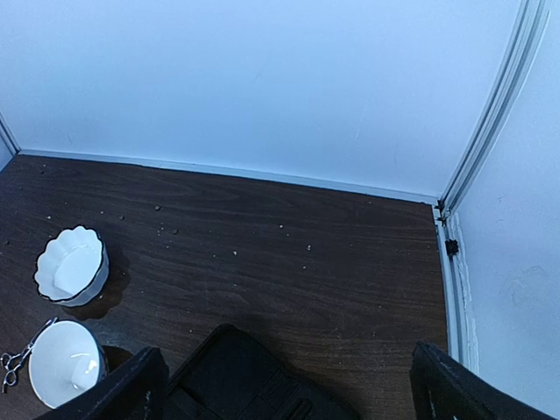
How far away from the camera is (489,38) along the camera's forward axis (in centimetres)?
29.1

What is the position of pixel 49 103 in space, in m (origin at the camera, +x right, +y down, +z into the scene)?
(-0.539, -0.248, 0.520)

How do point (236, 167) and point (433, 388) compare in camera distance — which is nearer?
point (433, 388)

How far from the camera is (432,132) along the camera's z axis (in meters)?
0.429

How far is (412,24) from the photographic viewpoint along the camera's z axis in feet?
1.026

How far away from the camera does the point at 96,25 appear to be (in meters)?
0.378

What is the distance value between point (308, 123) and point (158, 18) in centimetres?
29.7

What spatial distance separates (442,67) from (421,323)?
1.193 feet

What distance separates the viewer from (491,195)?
39.8 cm

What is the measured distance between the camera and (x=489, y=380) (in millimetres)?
290

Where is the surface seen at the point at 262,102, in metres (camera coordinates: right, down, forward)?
(-0.029, -0.172, 0.455)

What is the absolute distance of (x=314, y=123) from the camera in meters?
0.465

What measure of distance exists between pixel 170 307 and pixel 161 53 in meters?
0.394

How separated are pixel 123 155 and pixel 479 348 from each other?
2.538ft

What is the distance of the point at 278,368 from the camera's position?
32.4 cm

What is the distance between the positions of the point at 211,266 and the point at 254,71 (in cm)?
30.1

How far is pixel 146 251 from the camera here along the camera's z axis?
0.445 m

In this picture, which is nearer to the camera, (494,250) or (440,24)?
(440,24)

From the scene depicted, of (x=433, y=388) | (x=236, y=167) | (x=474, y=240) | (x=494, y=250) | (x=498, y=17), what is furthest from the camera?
(x=236, y=167)

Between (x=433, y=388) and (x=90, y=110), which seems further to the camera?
(x=90, y=110)

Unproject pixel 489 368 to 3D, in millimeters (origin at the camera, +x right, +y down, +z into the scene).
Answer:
(289, 221, 300)

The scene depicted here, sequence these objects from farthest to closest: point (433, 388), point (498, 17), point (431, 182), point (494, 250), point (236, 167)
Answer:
point (236, 167) > point (431, 182) > point (494, 250) > point (498, 17) > point (433, 388)

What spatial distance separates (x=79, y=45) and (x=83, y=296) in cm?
44.4
